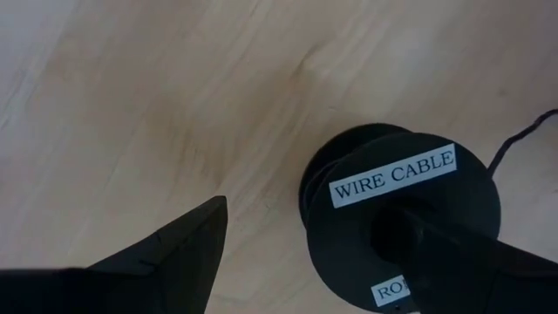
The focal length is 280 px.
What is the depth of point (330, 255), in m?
0.10
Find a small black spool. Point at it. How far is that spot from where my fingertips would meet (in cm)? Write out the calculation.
Where the fingertips would meet: pixel (307, 208), depth: about 11.0 cm
Small black spool: pixel (458, 194), depth: about 9.4 cm
Ahead = object depth - fingertip depth = 9.4 - 11.0 = -1.6 cm
Right of the fingertips: about 4.9 cm
Down from the fingertips: about -0.7 cm
Distance = sqrt(ahead^2 + right^2 + down^2) = sqrt((-1.6)^2 + 4.9^2 + (-0.7)^2) = 5.2 cm
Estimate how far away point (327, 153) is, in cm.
11.9
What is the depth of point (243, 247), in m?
0.13
